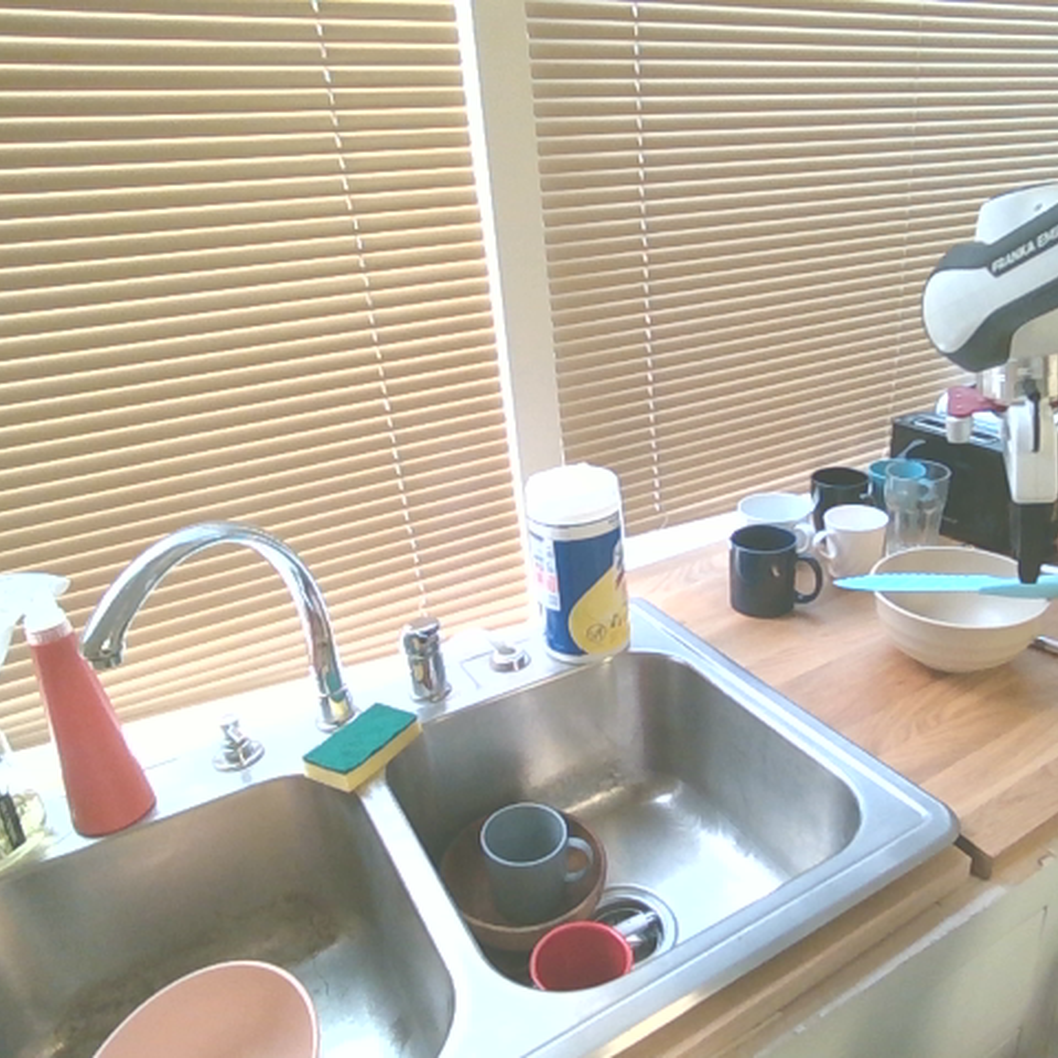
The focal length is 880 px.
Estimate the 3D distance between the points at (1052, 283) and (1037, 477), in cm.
22.1
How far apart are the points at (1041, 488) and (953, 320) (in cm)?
18.0
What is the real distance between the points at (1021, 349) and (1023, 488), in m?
0.136
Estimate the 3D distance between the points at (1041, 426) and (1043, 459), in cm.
2.8
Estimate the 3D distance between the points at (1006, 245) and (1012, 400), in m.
0.219
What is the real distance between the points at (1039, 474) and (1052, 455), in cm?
1.9
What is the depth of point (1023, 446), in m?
0.742
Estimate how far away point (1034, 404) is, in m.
0.727
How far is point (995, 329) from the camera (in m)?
0.639
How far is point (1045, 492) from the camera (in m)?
0.747
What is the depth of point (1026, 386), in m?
0.763
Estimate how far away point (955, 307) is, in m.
0.663
